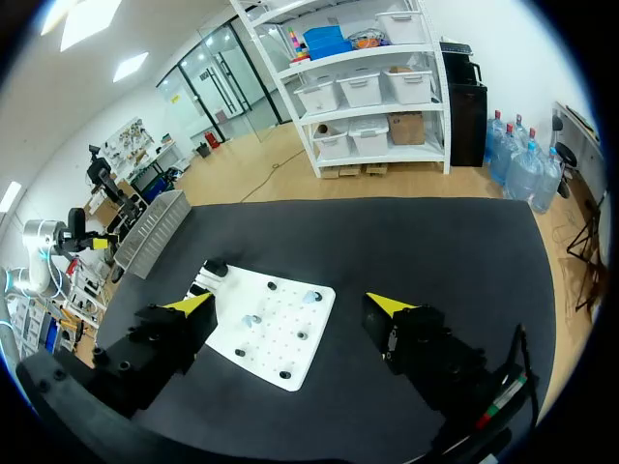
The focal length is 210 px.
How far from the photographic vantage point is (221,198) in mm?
2287

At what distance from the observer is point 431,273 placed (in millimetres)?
233

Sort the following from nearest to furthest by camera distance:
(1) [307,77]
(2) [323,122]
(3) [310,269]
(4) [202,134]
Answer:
1. (3) [310,269]
2. (2) [323,122]
3. (1) [307,77]
4. (4) [202,134]

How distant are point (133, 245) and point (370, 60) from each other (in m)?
1.946

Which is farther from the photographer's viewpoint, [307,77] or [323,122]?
[307,77]

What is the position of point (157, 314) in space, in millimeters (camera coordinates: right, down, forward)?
(-55, 35, 60)

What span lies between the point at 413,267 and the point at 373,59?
1.709 meters

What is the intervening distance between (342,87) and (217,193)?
1.917 metres

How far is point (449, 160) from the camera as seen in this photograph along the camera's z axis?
1157 mm

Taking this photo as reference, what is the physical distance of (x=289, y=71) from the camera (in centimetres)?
113.0

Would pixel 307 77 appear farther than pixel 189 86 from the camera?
No

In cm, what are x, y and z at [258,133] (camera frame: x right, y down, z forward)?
(-68.8, -164.7, 336.9)

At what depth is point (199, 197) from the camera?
8.448ft

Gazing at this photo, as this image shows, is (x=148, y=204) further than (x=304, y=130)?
Yes

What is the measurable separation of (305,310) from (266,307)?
65 mm

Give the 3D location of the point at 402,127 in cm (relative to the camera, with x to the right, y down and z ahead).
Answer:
(79.5, -74.4, 126.4)

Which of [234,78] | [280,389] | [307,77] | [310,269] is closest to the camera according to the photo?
[280,389]

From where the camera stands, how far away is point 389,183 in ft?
4.711

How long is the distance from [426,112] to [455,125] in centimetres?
36.8

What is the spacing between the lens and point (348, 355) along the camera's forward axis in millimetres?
211

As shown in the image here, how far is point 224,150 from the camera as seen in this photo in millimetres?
3577

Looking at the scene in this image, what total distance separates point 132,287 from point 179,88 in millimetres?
4331

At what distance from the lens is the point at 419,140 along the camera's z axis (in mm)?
1295
